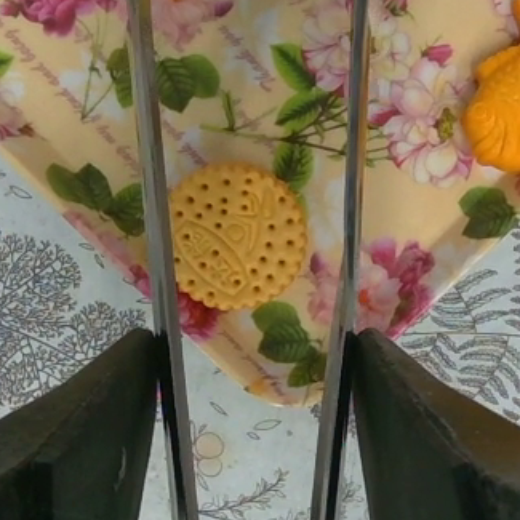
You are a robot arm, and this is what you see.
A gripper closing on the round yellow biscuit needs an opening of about 0.04m.
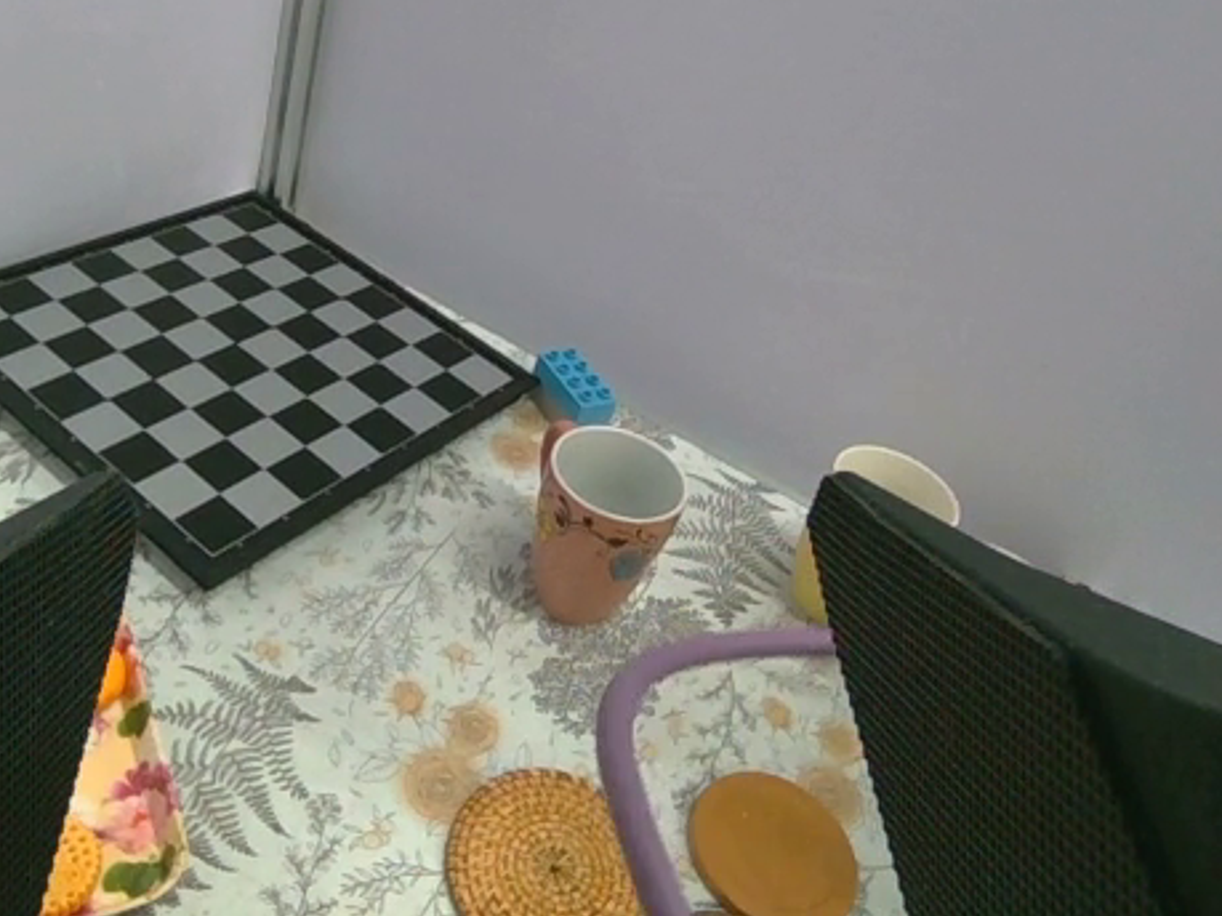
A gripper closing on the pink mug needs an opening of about 0.08m.
